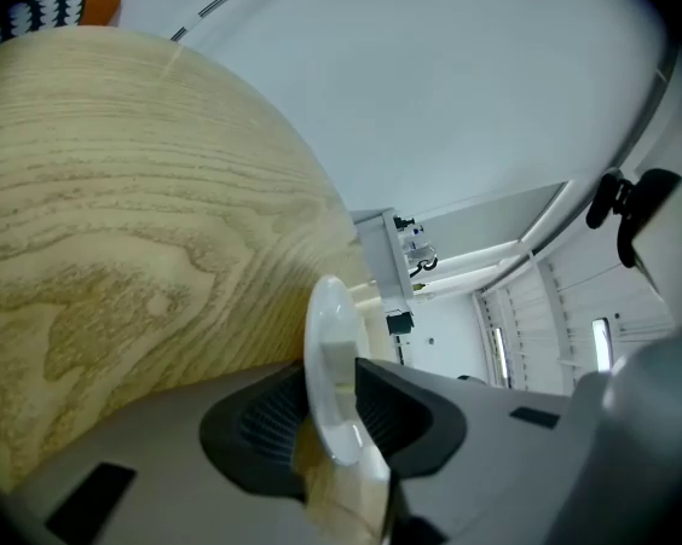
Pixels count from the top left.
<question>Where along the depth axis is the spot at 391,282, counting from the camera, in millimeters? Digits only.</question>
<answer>863</answer>
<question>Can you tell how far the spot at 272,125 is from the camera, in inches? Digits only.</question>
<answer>7.0</answer>
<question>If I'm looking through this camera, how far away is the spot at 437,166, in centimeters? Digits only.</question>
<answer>70.1</answer>
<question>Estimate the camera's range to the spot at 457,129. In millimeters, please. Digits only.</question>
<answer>529</answer>
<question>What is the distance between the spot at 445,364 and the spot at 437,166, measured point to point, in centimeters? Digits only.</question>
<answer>479.7</answer>
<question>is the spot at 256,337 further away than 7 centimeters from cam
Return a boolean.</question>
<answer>True</answer>
